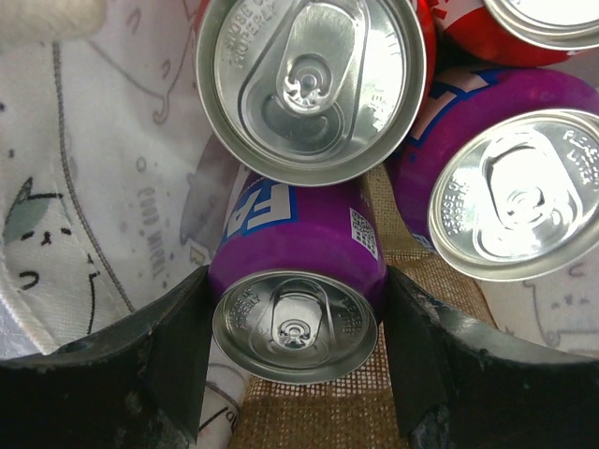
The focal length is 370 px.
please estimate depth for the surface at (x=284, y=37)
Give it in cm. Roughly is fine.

8 cm

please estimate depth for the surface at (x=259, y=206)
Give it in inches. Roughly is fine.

5 in

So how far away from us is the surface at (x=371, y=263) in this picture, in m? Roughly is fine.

0.11 m

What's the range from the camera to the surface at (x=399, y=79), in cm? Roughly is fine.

8 cm

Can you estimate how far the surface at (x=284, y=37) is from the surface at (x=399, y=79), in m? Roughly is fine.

0.03 m

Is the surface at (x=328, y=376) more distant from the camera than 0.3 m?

no

